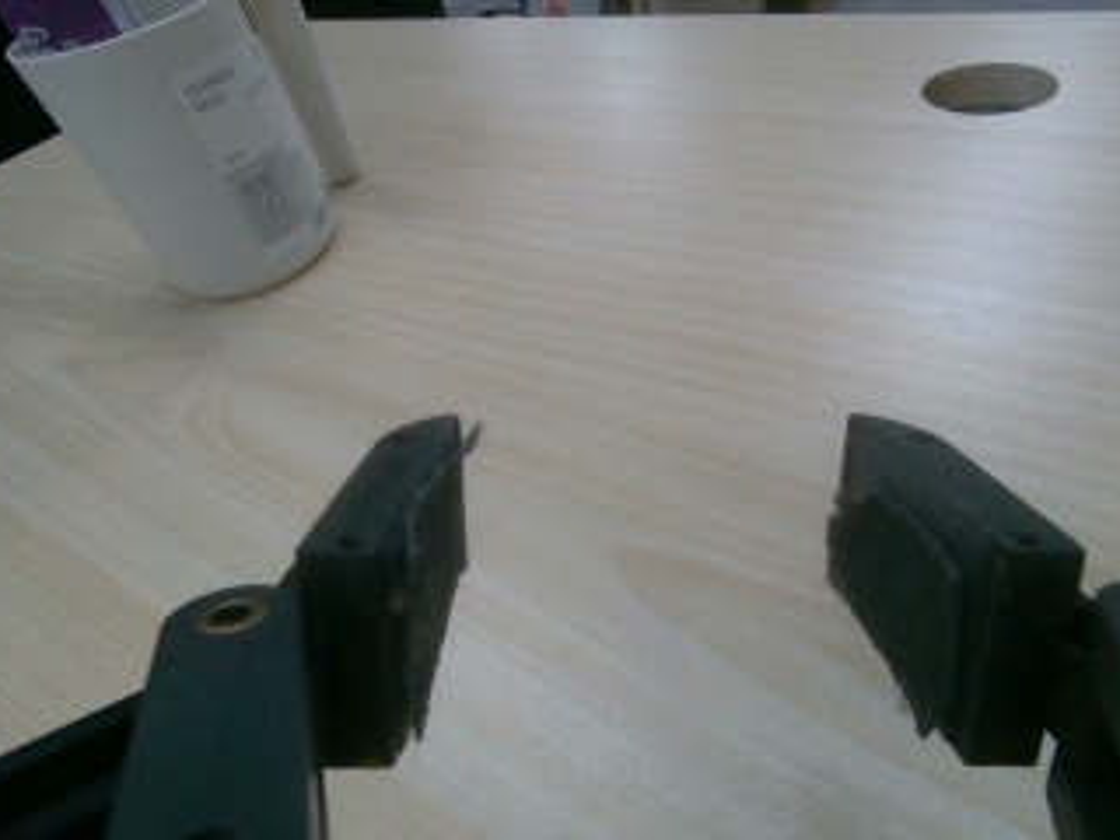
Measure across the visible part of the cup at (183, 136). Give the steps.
Real size ≈ 7.1 cm
Opposite edges: (112, 191), (271, 70)
Size in the image = √((271 − 112)² + (191 − 70)²) = 200 px
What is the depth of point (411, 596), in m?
0.075
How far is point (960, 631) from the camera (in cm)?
7.3
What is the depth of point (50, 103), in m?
0.249
